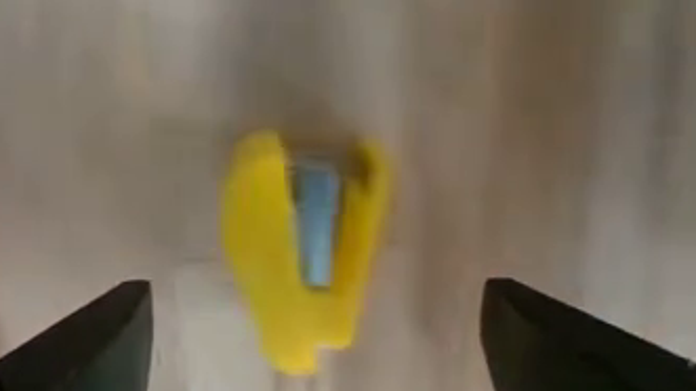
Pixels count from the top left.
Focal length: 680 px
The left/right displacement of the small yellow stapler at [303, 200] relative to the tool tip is 0.4 cm to the left.
